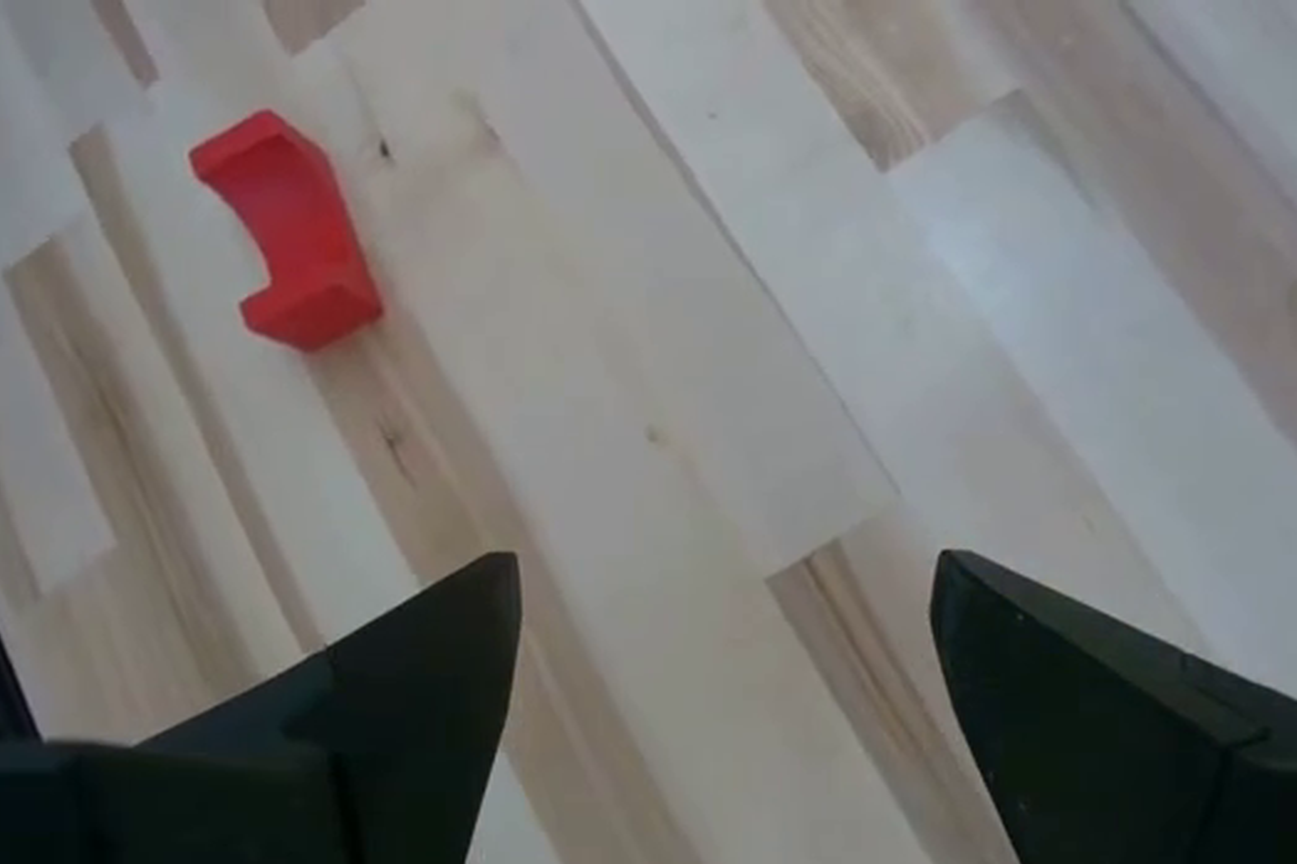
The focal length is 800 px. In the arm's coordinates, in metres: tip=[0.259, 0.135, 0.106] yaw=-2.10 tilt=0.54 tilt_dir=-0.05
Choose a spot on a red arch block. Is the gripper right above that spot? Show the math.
Red arch block: pixel (261, 164)
Spot straight below the gripper: (804, 569)
Gap right in the image ≈ -0.155 m
Gap up in the image ≈ 0.119 m
Image right, in the arm's axes = (cos(yaw), sin(yaw)) = (cos(-2.10), sin(-2.10)) = (-0.505, -0.863)
Image up, in the arm's axes = (-sin(yaw), cos(yaw)) = (0.863, -0.505)
Move = gap right × image right + gap up × image up = -0.155 × (-0.505, -0.863) + 0.119 × (0.863, -0.505) = (0.181, 0.074) m
Target = tip + move = (0.259, 0.135) + (0.181, 0.074) = (0.440, 0.209) m
Length of the move = √(0.181² + 0.074²) = 0.196 m
Lined up (within 0.02 m)? 0.196 ≥ 0.02, so no
